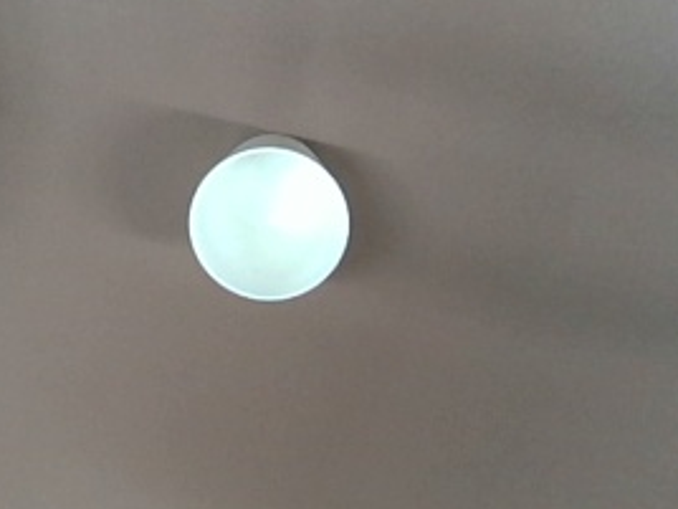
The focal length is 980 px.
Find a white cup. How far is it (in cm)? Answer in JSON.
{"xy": [269, 219], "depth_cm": 47.9}
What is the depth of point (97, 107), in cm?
54.6
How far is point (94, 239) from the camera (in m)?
0.57
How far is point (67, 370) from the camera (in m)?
0.59
